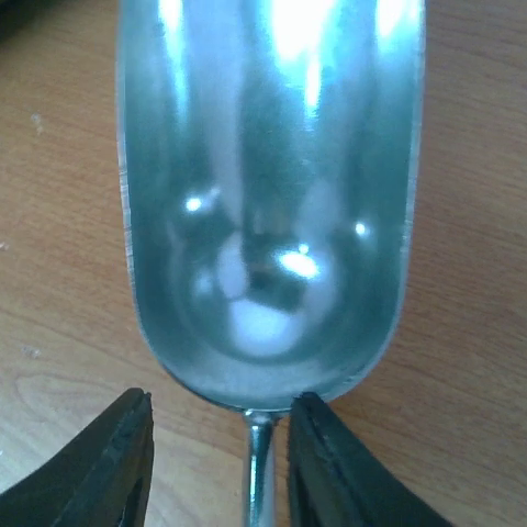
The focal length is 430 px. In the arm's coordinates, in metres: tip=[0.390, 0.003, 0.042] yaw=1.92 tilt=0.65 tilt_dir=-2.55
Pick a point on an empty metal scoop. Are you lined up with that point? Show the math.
Empty metal scoop: pixel (269, 198)
Where the gripper would land if lowered straight down: (227, 412)
Error right in the picture ≈ 0.009 m
Error up in the picture ≈ 0.054 m
Picture right, in the arm's axes = (cos(yaw), sin(yaw)) = (cos(1.92), sin(1.92)) = (-0.342, 0.940)
Picture up, in the arm's axes = (-sin(yaw), cos(yaw)) = (-0.940, -0.342)
Move = error right × picture right + error up × picture up = 0.009 × (-0.342, 0.940) + 0.054 × (-0.940, -0.342) = (-0.054, -0.010) m
Target = tip + move = (0.390, 0.003) + (-0.054, -0.010) = (0.336, -0.007) m
Length of the move = √((-0.054)² + (-0.010)²) = 0.055 m
Lined up (within 0.02 m)? 0.055 ≥ 0.02, so no
